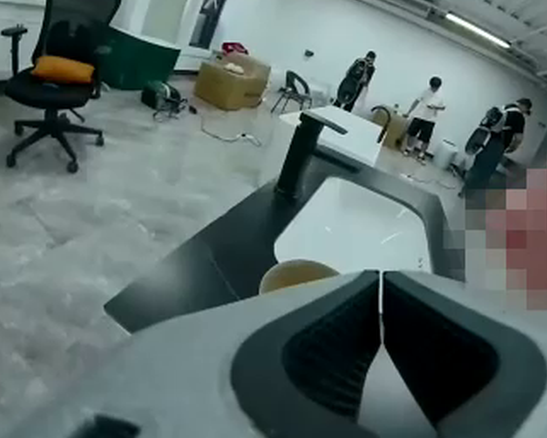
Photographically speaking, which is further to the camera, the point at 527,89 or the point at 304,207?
the point at 527,89

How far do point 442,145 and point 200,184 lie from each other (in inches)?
160.27

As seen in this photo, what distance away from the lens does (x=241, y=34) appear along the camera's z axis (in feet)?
13.294

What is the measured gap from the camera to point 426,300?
0.248ft

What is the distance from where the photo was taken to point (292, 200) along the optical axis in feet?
1.825

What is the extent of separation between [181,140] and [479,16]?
4.333 meters

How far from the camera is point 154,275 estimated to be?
341 mm

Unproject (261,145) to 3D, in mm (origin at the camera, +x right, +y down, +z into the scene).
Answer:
(-144, -726, 2630)

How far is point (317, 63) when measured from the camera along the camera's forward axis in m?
4.120

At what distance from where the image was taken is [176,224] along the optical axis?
60.48 inches

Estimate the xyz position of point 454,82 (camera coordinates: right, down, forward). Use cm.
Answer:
(298.0, -227.0, 317.8)

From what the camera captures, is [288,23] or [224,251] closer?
[224,251]

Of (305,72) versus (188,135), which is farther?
(305,72)

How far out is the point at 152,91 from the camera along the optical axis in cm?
248.0

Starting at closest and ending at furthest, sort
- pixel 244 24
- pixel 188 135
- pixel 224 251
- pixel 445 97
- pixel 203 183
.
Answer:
pixel 224 251 → pixel 203 183 → pixel 188 135 → pixel 445 97 → pixel 244 24

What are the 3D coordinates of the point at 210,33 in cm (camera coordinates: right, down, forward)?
(-132.2, -300.2, 386.7)

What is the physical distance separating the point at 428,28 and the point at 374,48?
1.072 meters

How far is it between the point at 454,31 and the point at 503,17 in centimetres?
101.3

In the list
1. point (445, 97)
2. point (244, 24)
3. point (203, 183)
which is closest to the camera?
point (203, 183)

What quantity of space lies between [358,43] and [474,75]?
2237 millimetres

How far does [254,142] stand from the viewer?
265.3 cm

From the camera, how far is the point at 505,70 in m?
2.653

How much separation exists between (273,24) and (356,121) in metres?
3.438
